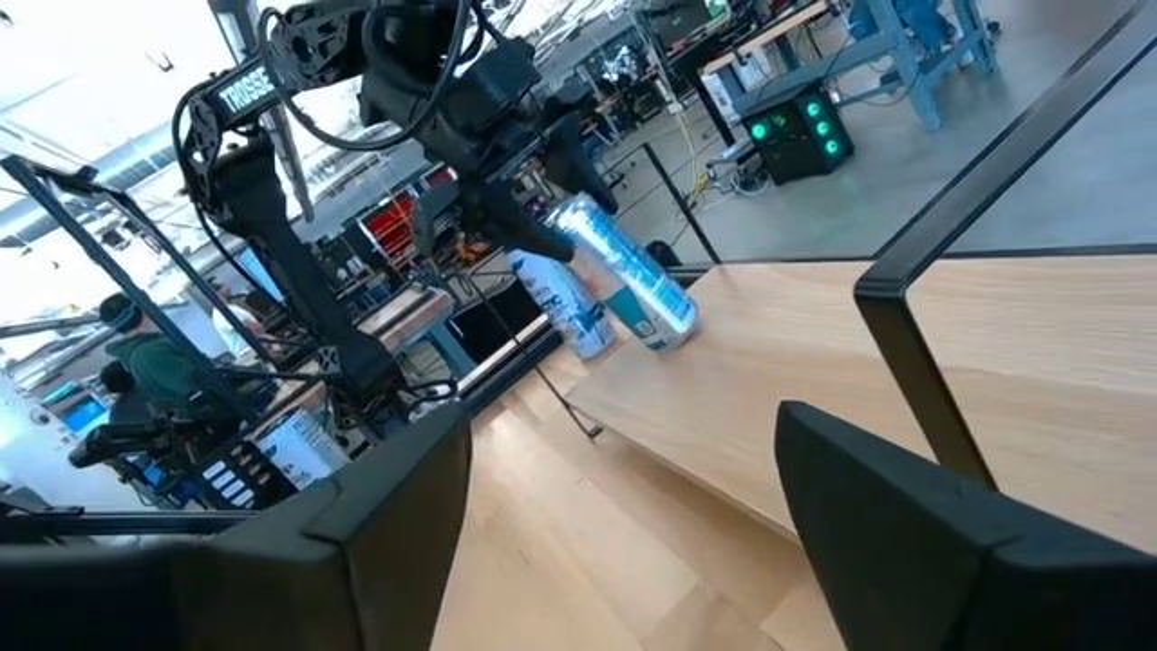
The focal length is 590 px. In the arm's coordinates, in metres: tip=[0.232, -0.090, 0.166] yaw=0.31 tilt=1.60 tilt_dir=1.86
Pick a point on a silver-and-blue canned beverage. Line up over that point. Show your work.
Silver-and-blue canned beverage: at (611, 264)
Going straight down, the gripper lands: below the picture
Error right in the picture: about -0.014 m
Error up in the picture: about 0.337 m
Picture right, in the arm's axes = (cos(yaw), sin(yaw)) = (cos(0.31), sin(0.31)) = (0.952, 0.305)
Picture up, in the arm's axes = (-sin(yaw), cos(yaw)) = (-0.305, 0.952)
Move = error right * picture right + error up * picture up = -0.014 * (0.952, 0.305) + 0.337 * (-0.305, 0.952) = (-0.116, 0.317) m
Target = tip + move = (0.232, -0.090) + (-0.116, 0.317) = (0.116, 0.227) m
Distance to move = sqrt((-0.116)^2 + 0.317^2) = 0.338 m
Lined up before the move (within 0.02 m)? 0.338 >= 0.02, so no
